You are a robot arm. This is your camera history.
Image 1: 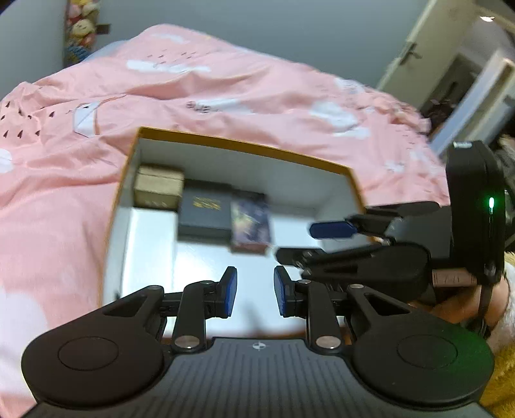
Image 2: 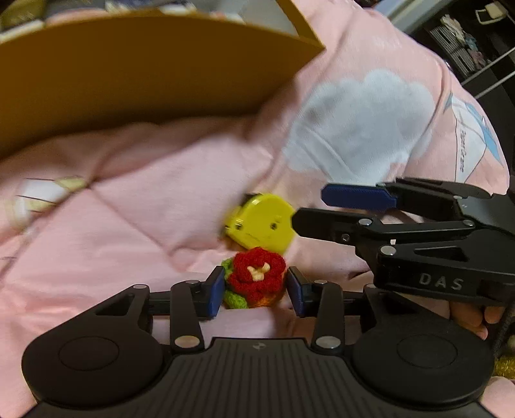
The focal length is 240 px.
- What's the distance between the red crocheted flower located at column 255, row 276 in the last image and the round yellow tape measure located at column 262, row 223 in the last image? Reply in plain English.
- The distance separating the red crocheted flower located at column 255, row 276 in the last image and the round yellow tape measure located at column 262, row 223 in the last image is roughly 56 millimetres.
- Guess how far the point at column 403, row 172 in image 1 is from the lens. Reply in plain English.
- Measured from the camera, the point at column 403, row 172 in image 1 is 610 millimetres away.
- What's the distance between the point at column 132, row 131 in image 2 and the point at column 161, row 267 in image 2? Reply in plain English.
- The direct distance between the point at column 132, row 131 in image 2 and the point at column 161, row 267 in image 2 works out to 101 millimetres.
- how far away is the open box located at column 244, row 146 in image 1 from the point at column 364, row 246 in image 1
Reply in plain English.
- The distance from the point at column 364, row 246 in image 1 to the open box located at column 244, row 146 in image 1 is 177 millimetres.
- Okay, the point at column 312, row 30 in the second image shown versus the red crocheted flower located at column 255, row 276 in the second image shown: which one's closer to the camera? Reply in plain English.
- Comparing the point at column 312, row 30 in the second image shown and the red crocheted flower located at column 255, row 276 in the second image shown, the smaller distance from the camera belongs to the red crocheted flower located at column 255, row 276 in the second image shown.
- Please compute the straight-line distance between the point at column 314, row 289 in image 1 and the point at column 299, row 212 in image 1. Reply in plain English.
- In the real scene, the point at column 314, row 289 in image 1 and the point at column 299, row 212 in image 1 are separated by 302 millimetres, point to point.
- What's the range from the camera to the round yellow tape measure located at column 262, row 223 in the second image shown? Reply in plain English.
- Along the camera's viewing axis, the round yellow tape measure located at column 262, row 223 in the second image shown is 182 millimetres out.
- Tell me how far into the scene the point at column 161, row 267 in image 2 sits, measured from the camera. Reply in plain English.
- The distance between the lens and the point at column 161, row 267 in image 2 is 145 millimetres.
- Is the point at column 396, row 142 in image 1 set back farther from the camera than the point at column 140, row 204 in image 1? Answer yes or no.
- yes
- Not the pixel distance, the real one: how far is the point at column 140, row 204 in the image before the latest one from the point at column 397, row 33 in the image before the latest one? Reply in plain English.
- The point at column 397, row 33 in the image before the latest one lies at a distance from the point at column 140, row 204 in the image before the latest one of about 2162 millimetres.
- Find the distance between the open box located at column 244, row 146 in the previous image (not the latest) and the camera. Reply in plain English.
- The camera is separated from the open box located at column 244, row 146 in the previous image (not the latest) by 271 millimetres.
